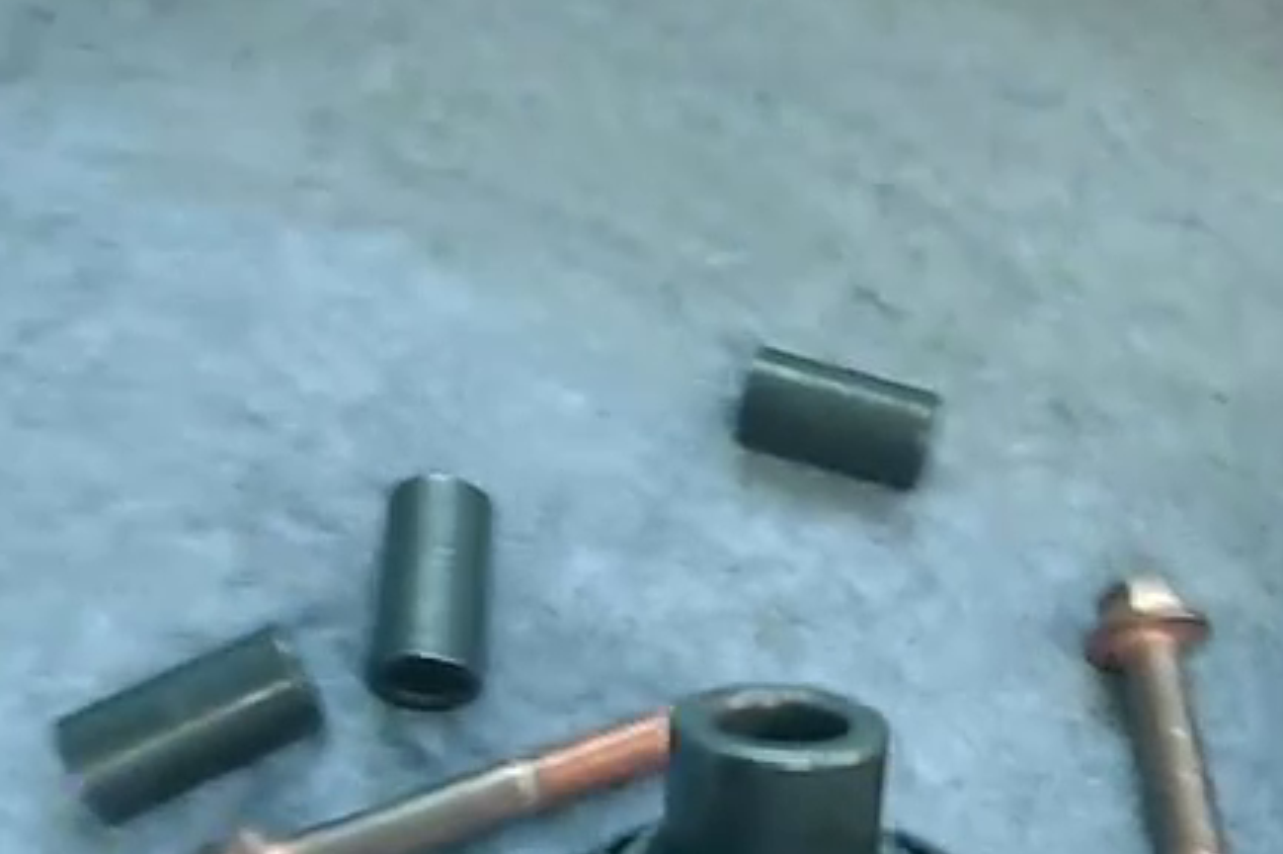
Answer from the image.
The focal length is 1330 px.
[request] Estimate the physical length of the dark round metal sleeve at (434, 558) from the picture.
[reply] 4 cm.
